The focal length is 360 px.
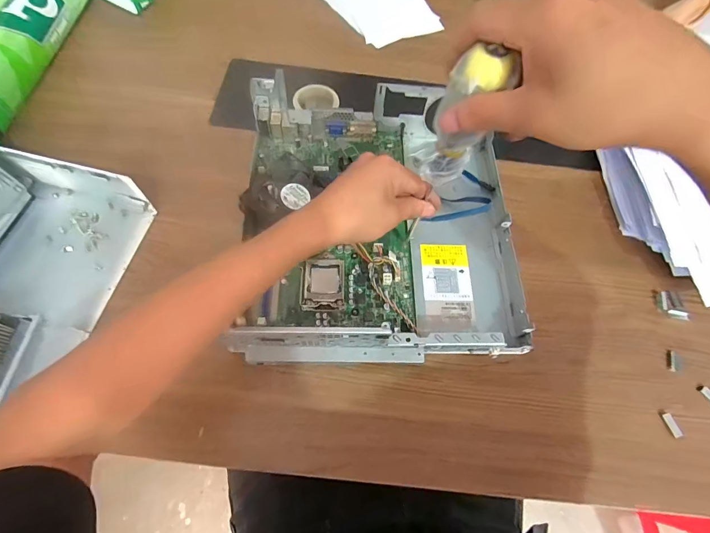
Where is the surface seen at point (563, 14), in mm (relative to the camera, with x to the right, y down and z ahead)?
(99, -119, 170)

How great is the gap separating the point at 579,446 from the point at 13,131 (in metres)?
0.787

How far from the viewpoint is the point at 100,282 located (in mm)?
405

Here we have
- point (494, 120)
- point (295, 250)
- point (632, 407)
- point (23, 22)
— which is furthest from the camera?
point (23, 22)

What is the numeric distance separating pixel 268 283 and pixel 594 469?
1.234ft

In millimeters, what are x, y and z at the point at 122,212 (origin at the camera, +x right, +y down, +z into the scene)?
(-288, -67, 444)

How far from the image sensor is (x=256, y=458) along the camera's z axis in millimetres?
352

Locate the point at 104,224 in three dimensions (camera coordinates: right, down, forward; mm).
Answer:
(-305, -51, 435)

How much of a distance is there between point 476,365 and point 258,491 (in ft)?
1.069

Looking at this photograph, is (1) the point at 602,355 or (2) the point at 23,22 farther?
(2) the point at 23,22

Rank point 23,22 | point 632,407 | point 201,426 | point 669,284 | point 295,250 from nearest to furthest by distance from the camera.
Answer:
point 295,250
point 201,426
point 632,407
point 669,284
point 23,22

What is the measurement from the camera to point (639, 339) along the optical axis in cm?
42.7

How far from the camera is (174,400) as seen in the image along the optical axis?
1.155 feet

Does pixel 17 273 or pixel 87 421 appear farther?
pixel 17 273

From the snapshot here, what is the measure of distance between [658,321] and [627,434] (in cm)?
14.9

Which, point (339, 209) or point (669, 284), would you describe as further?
point (669, 284)

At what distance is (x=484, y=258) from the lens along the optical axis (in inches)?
17.53

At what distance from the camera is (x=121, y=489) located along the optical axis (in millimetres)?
902

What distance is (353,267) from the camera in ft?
1.388

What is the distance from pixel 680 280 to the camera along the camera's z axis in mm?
439

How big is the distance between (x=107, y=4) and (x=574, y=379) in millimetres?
878

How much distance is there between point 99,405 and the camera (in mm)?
223

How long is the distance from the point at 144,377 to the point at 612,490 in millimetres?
441
